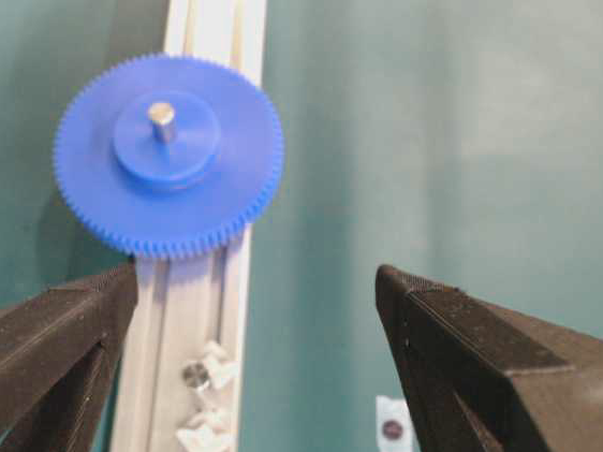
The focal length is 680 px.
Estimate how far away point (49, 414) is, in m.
0.131
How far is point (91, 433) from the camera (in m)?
0.137
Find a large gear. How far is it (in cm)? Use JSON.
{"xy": [155, 198], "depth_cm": 35.6}
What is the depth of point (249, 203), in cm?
35.6
